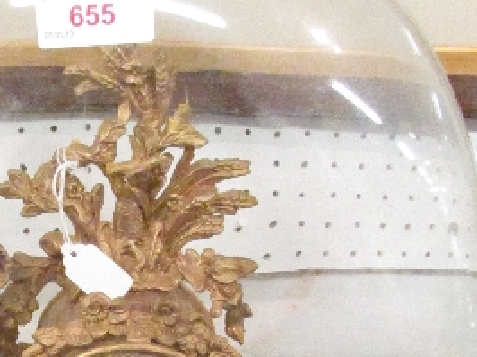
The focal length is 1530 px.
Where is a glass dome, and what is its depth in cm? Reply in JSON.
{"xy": [79, 356], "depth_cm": 70.8}
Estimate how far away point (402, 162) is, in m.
0.770
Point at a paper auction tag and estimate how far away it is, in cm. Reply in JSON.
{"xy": [94, 9], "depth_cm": 70.4}
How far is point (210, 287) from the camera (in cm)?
72.1
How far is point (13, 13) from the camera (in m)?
0.735
